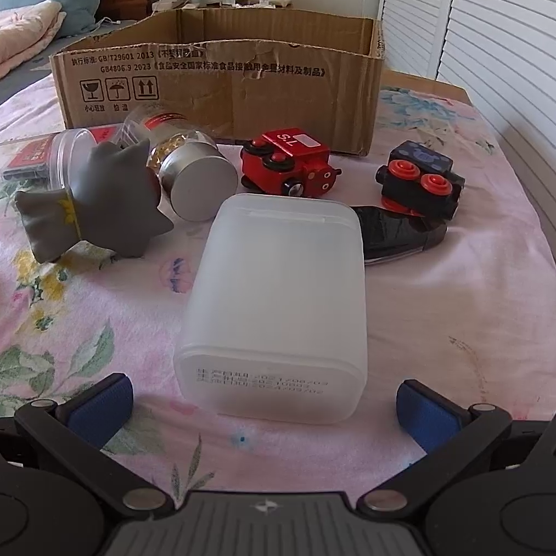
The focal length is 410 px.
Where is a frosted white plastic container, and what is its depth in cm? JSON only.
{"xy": [272, 337], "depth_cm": 12.5}
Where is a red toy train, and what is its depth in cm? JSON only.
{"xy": [287, 161], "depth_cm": 22.1}
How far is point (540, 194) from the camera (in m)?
0.414
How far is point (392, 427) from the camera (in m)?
0.141
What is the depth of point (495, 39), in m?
0.475
